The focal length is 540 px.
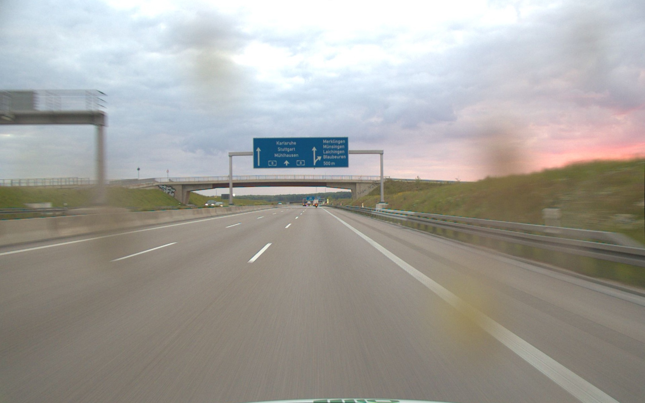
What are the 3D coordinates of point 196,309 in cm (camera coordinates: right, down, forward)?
(-187, 152, 775)

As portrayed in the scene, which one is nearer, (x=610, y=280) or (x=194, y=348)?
(x=194, y=348)

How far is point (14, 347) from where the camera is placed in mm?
5708

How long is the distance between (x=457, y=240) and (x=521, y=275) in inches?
387

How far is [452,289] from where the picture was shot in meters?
9.67

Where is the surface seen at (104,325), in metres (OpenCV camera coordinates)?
(-2.79, 1.51, 6.77)

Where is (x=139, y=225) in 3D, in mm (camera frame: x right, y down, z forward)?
(-10704, 1464, 30837)

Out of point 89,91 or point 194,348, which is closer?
point 194,348

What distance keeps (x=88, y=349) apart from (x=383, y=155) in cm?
6937

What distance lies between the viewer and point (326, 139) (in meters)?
73.5

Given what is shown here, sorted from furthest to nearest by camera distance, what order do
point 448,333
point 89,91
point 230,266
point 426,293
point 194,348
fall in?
point 89,91 > point 230,266 > point 426,293 > point 448,333 > point 194,348

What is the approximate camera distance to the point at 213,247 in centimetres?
1846

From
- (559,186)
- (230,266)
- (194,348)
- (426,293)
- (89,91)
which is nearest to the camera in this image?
(194,348)

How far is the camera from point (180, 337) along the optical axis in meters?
6.30

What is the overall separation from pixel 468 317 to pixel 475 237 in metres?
14.7

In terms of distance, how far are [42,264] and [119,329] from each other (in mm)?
7846

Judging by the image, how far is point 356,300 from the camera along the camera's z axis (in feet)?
28.1

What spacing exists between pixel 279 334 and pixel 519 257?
408 inches

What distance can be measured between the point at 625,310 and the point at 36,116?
28.6 metres

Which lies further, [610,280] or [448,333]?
[610,280]

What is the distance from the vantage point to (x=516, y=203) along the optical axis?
27.4 meters

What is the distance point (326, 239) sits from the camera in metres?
22.4

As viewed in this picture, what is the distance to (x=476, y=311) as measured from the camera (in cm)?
771
